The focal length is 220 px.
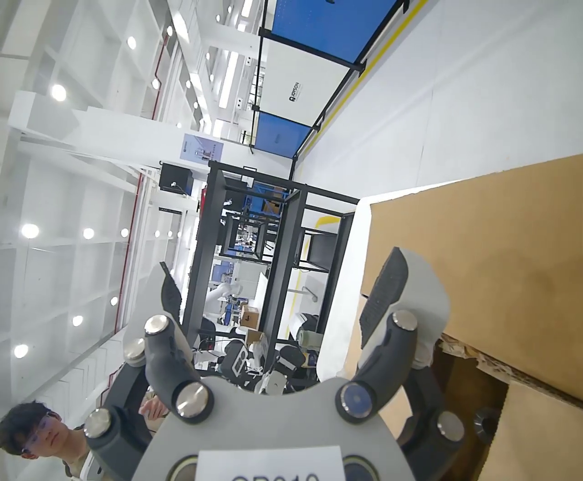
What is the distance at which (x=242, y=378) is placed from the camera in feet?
1.505

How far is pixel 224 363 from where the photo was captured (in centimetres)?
44.0

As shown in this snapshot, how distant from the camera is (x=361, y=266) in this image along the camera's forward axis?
0.603m

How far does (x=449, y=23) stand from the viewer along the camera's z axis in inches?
46.62

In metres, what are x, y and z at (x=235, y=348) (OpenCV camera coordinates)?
(-0.115, 0.230, 0.464)

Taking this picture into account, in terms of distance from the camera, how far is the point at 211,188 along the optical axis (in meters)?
0.756

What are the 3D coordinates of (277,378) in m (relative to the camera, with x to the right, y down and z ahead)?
(-0.025, 0.285, 0.449)

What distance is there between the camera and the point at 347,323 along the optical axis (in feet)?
2.029

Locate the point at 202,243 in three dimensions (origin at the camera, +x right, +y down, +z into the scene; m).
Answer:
(-0.302, 0.017, 0.759)

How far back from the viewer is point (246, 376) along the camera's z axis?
1.535ft

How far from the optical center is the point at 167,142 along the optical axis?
3.155 meters

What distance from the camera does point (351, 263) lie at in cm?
65.2
